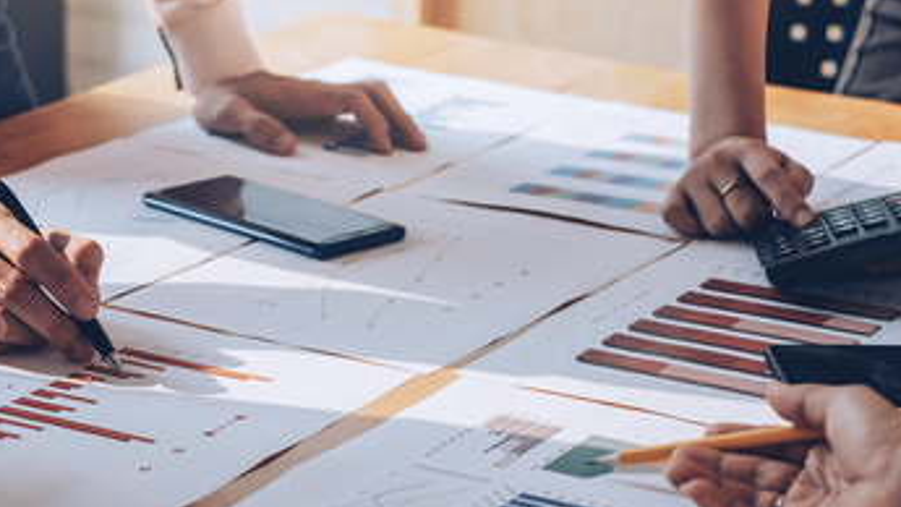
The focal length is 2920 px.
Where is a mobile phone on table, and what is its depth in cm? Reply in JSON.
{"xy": [278, 215], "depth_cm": 174.3}
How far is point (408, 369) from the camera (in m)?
1.513
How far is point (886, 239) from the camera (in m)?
1.602
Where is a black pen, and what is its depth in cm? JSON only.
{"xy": [79, 322], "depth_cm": 154.7}
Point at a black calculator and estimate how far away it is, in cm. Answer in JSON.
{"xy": [850, 239], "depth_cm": 161.0}
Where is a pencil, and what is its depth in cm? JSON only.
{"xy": [740, 440], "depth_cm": 136.2}
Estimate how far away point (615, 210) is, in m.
1.770
